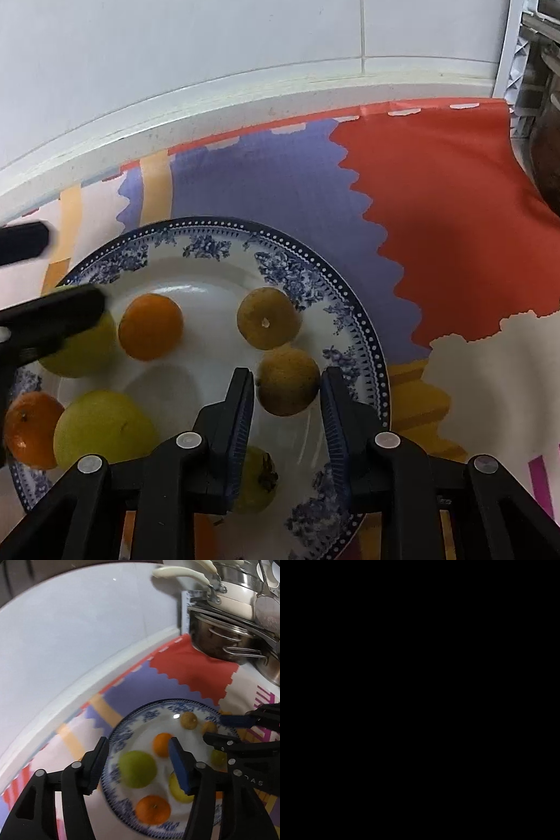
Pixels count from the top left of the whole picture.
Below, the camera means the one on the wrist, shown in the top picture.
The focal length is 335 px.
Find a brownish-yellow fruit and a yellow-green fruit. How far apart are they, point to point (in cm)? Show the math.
Brownish-yellow fruit: at (287, 380), depth: about 11.6 cm
Yellow-green fruit: at (103, 433), depth: about 10.5 cm
Gap across the image: about 7.4 cm
Depth gap = 11.6 - 10.5 = 1.1 cm
Total distance = sqrt(gap across the image^2 + depth gap^2) = sqrt(7.4^2 + 1.1^2) = 7.5 cm
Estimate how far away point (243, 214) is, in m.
0.213
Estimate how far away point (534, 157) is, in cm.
19.3
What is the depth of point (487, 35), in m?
0.185
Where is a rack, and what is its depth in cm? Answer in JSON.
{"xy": [515, 50], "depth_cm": 16.4}
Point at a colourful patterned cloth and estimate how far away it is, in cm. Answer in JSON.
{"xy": [455, 219], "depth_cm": 19.0}
